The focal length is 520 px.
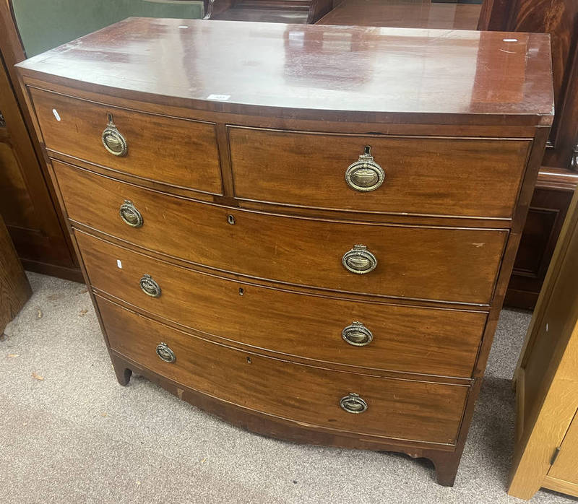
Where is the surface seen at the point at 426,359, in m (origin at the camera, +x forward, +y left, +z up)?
(1.21, -0.32, -0.25)

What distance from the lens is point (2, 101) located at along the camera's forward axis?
1848 mm

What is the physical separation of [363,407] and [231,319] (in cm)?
41

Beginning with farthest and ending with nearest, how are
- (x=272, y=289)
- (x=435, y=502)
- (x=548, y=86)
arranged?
(x=435, y=502), (x=272, y=289), (x=548, y=86)

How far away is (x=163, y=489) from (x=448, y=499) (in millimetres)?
809

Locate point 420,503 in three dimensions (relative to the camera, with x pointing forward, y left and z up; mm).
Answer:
(1442, -365, -700)

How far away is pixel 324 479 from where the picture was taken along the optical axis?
1.51 m

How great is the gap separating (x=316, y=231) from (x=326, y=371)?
43 cm

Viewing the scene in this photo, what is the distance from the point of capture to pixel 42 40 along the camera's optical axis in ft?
5.72

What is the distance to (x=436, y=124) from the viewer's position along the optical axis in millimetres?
886

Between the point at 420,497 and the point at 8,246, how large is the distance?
5.67ft

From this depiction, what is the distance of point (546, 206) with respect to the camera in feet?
5.76

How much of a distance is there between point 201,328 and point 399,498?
733 millimetres

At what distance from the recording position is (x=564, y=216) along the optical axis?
1769 mm

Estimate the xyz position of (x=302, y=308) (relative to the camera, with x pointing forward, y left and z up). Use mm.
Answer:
(1214, -31, -133)

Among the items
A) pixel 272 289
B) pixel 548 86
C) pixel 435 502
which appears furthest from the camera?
pixel 435 502

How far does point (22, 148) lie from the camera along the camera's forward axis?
1.94m

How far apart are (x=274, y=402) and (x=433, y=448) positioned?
446 millimetres

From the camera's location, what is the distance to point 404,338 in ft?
3.90

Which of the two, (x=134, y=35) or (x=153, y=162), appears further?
(x=134, y=35)

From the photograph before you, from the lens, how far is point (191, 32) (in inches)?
53.4

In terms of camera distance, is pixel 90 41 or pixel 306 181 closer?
pixel 306 181

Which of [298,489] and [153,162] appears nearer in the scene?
[153,162]
